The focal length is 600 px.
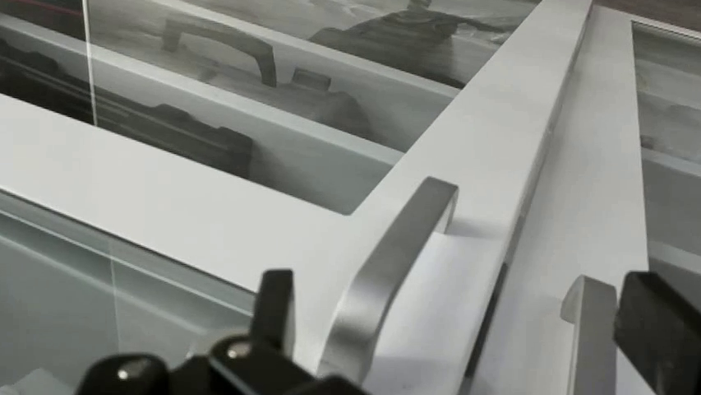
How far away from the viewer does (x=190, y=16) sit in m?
0.708

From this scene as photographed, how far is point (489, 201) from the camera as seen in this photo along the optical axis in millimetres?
287

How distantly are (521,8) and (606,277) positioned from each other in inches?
36.26

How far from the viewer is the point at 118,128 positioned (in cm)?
52.6

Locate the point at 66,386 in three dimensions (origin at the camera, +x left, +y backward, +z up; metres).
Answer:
(0.133, -0.277, -0.089)

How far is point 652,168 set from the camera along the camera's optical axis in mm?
592

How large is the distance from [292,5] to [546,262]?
2.300 ft

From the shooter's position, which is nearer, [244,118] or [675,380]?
[675,380]

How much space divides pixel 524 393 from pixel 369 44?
680mm

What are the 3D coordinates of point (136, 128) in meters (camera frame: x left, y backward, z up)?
(0.184, -0.518, 0.058)

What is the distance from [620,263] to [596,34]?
65.9 cm

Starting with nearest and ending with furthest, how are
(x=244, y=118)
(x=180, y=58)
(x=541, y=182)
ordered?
(x=541, y=182) → (x=244, y=118) → (x=180, y=58)

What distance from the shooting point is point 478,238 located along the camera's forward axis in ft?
0.839

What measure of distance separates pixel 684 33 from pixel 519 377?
3.333 feet

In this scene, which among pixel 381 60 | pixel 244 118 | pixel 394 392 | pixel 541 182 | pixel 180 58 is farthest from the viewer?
pixel 381 60

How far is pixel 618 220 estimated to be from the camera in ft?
1.114

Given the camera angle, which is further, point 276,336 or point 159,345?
point 159,345

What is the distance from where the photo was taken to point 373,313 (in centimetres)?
16.3

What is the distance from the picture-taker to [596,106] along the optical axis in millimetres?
543

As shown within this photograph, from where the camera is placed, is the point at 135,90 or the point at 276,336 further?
the point at 135,90

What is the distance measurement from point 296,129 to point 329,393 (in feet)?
1.330

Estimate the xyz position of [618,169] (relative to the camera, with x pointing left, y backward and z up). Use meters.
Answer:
(-0.181, -0.410, 0.019)

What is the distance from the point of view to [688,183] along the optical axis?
584mm
